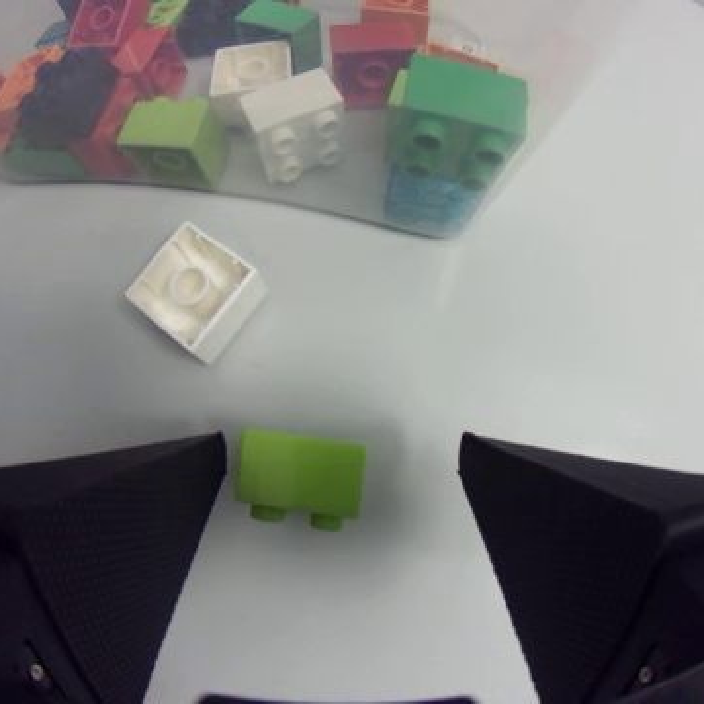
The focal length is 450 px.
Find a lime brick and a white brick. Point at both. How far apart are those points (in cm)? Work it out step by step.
Lime brick: pixel (302, 476), depth ≈ 10.5 cm
White brick: pixel (194, 292), depth ≈ 13.1 cm
Offset across the image ≈ 6.0 cm
Depth offset = 13.1 - 10.5 = 2.6 cm
Distance = sqrt(offset across the image^2 + depth offset^2) = sqrt(6.0^2 + 2.6^2) = 6.5 cm
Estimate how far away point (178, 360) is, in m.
0.145
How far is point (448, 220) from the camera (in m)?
0.141
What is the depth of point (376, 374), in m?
0.144
